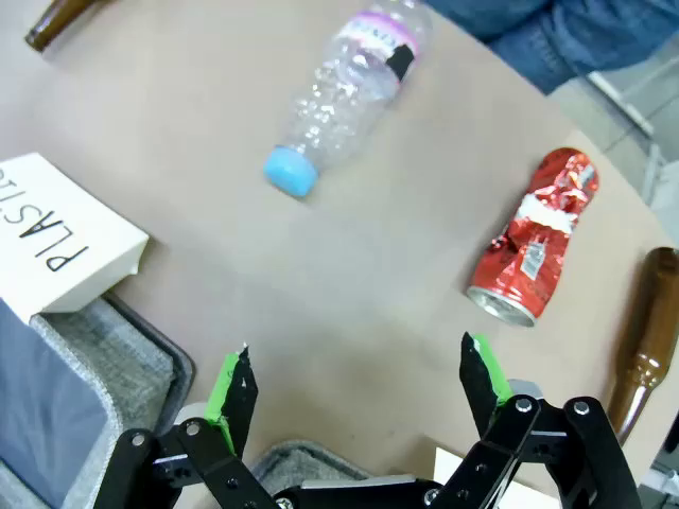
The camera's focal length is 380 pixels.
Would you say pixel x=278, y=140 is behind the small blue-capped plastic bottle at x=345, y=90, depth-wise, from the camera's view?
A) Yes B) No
A

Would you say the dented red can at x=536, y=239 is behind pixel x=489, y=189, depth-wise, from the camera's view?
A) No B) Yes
A

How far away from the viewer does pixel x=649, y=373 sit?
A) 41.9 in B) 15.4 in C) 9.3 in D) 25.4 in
C

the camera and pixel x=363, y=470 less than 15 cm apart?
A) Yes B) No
B

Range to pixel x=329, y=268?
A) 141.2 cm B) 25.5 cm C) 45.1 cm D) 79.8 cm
B

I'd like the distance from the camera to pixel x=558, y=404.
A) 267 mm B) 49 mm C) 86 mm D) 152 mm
A

